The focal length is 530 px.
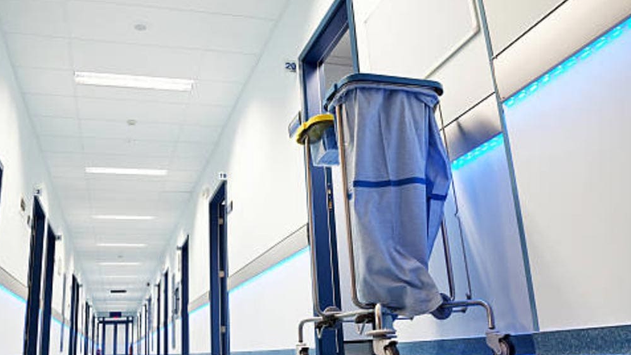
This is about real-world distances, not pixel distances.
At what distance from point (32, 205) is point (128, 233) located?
234 inches

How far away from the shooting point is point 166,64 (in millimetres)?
5758

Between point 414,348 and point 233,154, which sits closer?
point 414,348

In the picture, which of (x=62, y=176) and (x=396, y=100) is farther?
(x=62, y=176)

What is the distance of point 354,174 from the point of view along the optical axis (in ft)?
6.85

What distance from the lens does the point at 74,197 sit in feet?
33.8

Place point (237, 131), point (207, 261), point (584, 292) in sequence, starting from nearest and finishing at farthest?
point (584, 292), point (237, 131), point (207, 261)

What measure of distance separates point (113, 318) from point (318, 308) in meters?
36.3

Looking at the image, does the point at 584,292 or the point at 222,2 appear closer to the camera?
the point at 584,292

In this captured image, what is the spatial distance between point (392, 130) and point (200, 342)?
8.12m

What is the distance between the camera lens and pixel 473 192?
94.8 inches

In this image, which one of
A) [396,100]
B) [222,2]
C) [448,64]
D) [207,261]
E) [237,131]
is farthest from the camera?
[207,261]

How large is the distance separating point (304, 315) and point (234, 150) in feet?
10.5

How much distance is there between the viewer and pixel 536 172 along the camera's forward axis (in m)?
1.98

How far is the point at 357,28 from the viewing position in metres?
3.58

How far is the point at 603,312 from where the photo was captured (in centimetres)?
169

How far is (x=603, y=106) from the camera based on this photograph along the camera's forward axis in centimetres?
171

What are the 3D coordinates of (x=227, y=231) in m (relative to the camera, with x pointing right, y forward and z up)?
(-1.23, 7.36, -0.76)

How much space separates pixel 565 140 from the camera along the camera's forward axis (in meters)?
1.86

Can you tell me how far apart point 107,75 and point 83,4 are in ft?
4.59

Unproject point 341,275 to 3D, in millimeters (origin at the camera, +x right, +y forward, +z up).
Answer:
(196, 4091, -753)

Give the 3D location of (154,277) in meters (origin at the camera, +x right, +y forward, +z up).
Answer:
(-6.13, 19.88, -3.80)

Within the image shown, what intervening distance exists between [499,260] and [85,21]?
14.2ft
